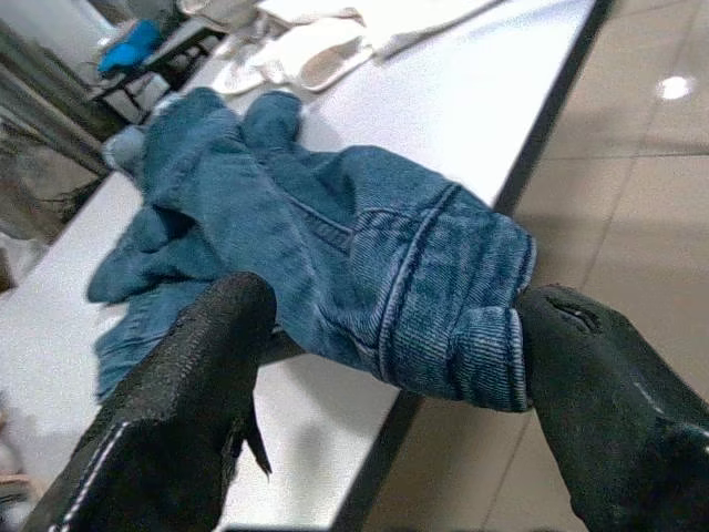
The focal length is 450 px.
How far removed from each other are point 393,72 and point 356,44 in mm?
58

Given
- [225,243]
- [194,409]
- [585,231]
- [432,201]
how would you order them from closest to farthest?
[194,409] < [432,201] < [225,243] < [585,231]

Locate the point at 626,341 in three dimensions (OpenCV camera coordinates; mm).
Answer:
(42, 12, 70)

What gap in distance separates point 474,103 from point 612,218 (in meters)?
0.79

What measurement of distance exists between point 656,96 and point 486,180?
1.05m

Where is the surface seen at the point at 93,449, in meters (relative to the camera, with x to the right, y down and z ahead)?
(-0.032, 0.022, 0.054)

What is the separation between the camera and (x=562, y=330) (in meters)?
0.08

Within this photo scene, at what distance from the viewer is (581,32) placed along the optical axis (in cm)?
24.4

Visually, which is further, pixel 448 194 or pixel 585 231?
pixel 585 231

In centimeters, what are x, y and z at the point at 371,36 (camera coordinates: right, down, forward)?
(1.1, -18.2, 35.7)

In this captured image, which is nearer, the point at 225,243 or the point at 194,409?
the point at 194,409

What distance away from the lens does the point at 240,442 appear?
8.1cm

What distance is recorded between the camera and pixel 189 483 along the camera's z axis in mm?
63

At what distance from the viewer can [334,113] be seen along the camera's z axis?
14.01 inches

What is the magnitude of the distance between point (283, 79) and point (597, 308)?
431mm

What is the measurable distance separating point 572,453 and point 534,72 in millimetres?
229

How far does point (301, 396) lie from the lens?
0.702 feet

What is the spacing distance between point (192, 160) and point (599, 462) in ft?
0.92

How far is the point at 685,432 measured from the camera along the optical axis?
55mm

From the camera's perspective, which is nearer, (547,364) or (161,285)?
(547,364)

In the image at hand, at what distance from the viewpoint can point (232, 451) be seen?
0.249 ft

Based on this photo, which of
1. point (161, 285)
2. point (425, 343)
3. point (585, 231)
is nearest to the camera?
point (425, 343)

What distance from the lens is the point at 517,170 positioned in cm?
22.0
